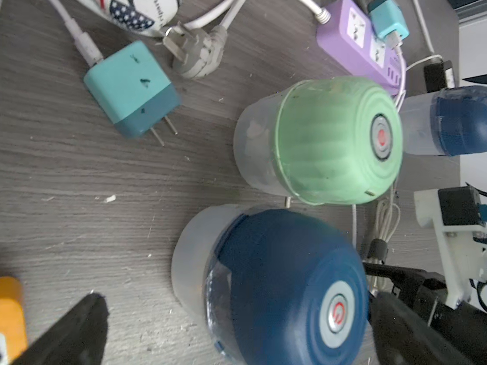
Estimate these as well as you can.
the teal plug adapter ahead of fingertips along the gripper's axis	109 mm
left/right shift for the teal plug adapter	Left by 62 mm
